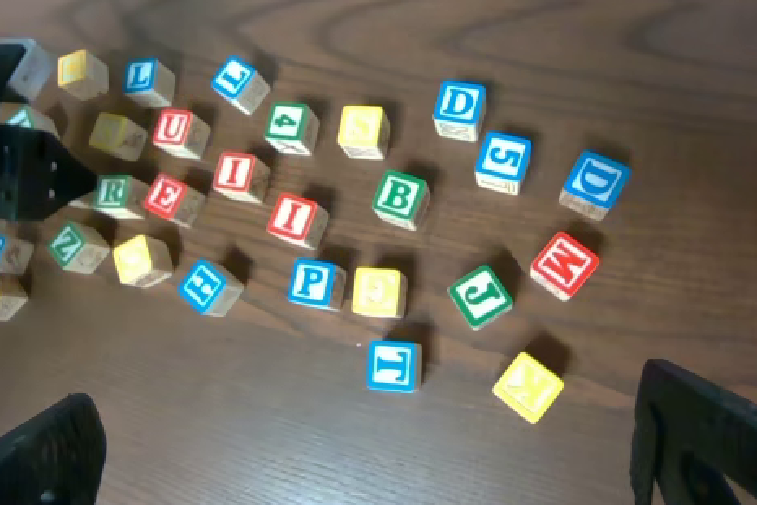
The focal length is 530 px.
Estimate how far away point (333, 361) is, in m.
0.374
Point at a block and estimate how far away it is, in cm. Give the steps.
Location: (600, 176)
Edges: (580, 214), (607, 160)
Size in the image = √((607 - 580)² + (214 - 160)²) = 60 px
Actual size ≈ 3.8 cm
Depth = focal length × actual size / size in the image = 530 × 3.8 / 60 = 33.6 cm
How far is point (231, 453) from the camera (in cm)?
37.8
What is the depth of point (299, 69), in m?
0.441
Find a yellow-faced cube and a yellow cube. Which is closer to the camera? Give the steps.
Yellow-faced cube: pixel (379, 284), depth ≈ 34.7 cm
Yellow cube: pixel (530, 385), depth ≈ 30.8 cm
Comparison: 30.8 < 34.7
Answer: yellow cube
